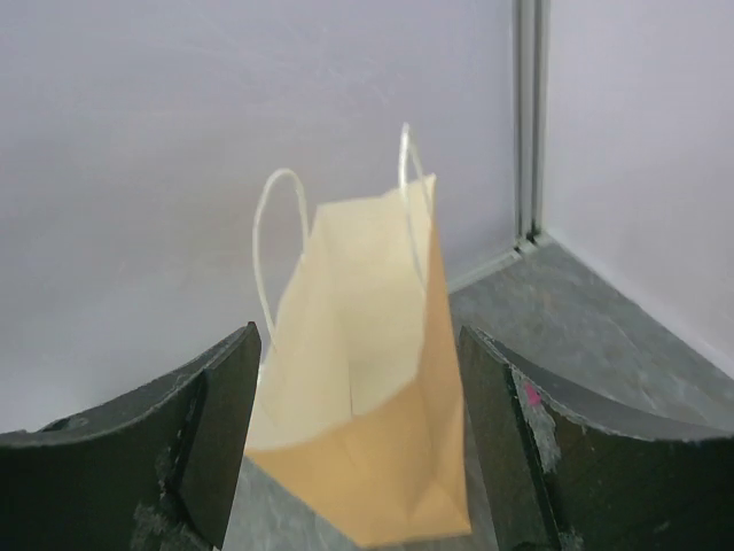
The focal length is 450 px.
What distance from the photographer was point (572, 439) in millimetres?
71

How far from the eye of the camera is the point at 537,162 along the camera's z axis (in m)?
0.641

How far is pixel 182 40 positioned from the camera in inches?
16.54

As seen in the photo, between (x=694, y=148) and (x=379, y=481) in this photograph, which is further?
(x=694, y=148)

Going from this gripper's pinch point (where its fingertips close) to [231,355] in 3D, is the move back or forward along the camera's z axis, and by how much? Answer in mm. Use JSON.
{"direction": "back", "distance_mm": 31}

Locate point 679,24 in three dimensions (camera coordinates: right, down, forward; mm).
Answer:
(277, -221, 391)

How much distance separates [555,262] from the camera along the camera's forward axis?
64.6 centimetres

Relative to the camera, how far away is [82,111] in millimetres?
423

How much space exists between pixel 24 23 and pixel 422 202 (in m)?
0.364

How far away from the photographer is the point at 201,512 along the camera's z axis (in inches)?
3.79

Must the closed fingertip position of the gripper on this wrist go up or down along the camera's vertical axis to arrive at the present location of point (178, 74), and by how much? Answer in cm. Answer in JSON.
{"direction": "up", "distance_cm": 21.8}

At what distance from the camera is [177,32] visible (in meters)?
0.415

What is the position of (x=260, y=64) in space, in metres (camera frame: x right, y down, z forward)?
(-0.107, -0.217, 0.457)

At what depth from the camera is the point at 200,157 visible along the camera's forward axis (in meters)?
0.488

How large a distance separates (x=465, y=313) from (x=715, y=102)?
350mm

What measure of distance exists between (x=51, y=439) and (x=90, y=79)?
1.495ft

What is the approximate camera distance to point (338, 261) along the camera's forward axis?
0.382 m

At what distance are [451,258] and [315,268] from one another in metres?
0.393

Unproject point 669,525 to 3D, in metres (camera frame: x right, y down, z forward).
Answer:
(0.037, 0.030, 0.054)

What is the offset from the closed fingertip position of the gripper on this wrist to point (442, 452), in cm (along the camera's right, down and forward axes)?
(6.0, 11.1, 18.5)

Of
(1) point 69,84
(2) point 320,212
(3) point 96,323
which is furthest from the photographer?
(3) point 96,323

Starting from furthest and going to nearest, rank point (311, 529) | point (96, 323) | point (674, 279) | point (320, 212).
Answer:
point (96, 323)
point (674, 279)
point (311, 529)
point (320, 212)

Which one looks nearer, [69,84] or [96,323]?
[69,84]

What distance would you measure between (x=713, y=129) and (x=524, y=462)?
45.1cm

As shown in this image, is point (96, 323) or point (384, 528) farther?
point (96, 323)

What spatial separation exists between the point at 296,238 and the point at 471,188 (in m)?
0.266

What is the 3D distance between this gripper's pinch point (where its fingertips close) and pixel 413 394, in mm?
117
